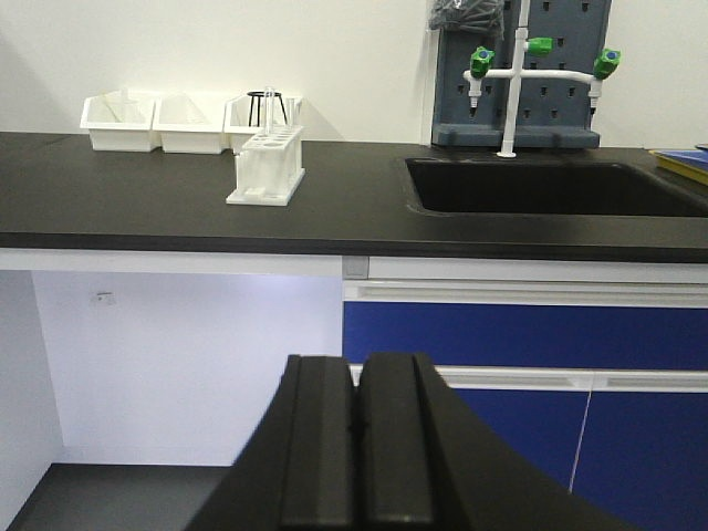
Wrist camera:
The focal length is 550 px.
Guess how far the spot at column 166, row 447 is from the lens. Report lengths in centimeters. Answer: approximately 130.8 centimeters
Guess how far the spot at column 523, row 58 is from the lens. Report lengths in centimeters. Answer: approximately 123.0 centimeters
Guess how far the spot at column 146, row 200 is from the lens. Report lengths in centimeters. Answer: approximately 90.7 centimeters
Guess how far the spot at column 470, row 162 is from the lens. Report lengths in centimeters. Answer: approximately 126.6 centimeters
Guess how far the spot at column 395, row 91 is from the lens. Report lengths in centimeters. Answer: approximately 141.7 centimeters
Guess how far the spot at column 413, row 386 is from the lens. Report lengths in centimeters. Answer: approximately 10.3 centimeters
